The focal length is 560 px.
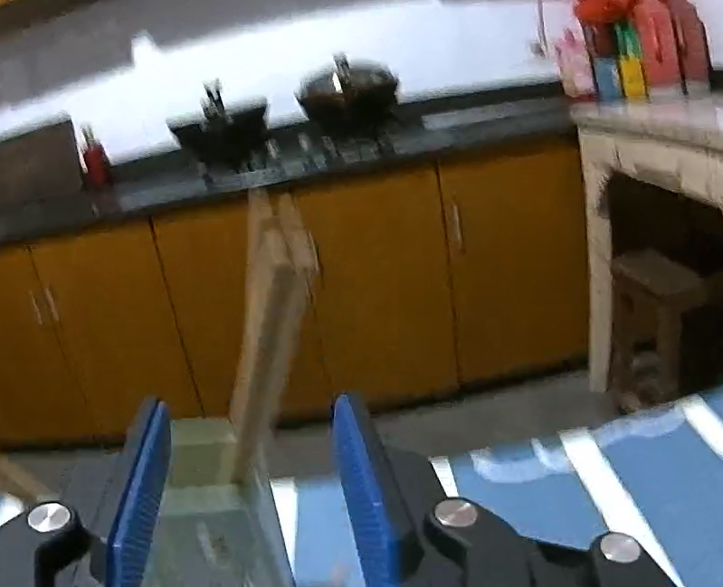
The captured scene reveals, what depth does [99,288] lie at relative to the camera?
1.437 meters

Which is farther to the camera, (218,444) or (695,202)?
(695,202)

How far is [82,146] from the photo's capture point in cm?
182.8

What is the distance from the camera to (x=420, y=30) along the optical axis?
1820 mm

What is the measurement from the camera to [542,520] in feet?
1.283

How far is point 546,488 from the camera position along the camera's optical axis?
0.423m

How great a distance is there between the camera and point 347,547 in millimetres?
395

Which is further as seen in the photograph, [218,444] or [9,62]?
[9,62]

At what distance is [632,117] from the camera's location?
1.065 metres

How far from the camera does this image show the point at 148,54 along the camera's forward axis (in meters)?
1.760

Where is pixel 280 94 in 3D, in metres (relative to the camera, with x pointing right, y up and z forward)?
(-0.266, 0.694, 1.851)

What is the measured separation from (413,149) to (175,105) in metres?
0.935

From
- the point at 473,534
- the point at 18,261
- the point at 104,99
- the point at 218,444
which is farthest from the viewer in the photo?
the point at 104,99

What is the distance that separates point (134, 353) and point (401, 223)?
83.9cm

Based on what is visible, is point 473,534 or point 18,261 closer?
point 473,534

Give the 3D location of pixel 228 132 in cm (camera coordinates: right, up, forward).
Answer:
(-36.9, 45.8, 150.7)

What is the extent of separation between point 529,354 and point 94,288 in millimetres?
1285

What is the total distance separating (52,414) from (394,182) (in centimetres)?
127.8

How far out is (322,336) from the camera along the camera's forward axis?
1.548m

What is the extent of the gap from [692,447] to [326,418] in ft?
4.308

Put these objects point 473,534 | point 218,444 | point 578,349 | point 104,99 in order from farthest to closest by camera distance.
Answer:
1. point 104,99
2. point 578,349
3. point 218,444
4. point 473,534

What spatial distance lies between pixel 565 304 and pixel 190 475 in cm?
145.5

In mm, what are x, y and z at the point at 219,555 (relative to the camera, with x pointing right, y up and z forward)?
(-70, -142, 269)
